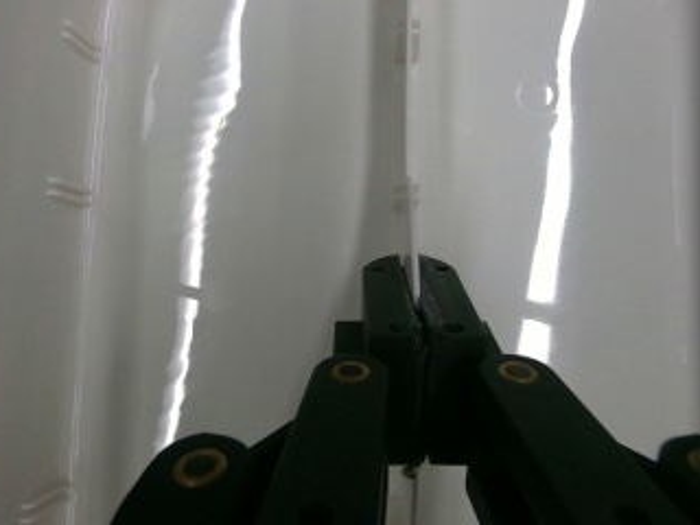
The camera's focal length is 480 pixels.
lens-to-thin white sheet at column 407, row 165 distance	0.18 m.
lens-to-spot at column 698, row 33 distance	0.17 m.
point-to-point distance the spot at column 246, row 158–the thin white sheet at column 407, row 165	0.06 m.
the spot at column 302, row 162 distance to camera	0.18 m.
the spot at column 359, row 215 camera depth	0.18 m.
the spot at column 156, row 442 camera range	0.18 m.
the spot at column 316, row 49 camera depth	0.18 m.
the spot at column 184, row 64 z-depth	0.18 m.
